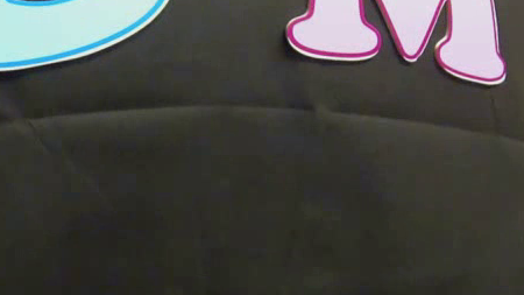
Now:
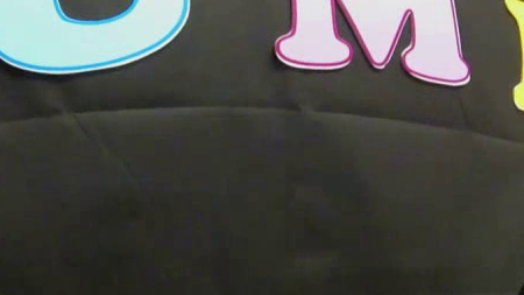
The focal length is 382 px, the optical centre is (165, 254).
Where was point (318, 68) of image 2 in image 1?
[339, 59]
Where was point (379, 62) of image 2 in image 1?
[410, 54]
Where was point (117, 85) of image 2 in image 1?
[81, 82]
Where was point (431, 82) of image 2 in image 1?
[465, 79]
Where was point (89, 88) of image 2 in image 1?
[45, 86]
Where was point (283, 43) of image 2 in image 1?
[297, 27]
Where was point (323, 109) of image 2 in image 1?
[340, 109]
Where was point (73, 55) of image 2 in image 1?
[22, 45]
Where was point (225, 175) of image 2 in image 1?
[218, 190]
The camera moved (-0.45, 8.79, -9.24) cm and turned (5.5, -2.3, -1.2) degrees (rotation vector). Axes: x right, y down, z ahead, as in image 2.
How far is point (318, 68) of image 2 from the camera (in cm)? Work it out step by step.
In image 1: (339, 59)
Lens distortion: too large to triangulate
Depth ≈ 45.0 cm
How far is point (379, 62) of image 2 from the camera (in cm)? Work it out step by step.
In image 1: (410, 54)
Lens distortion: too large to triangulate
Depth ≈ 43.6 cm
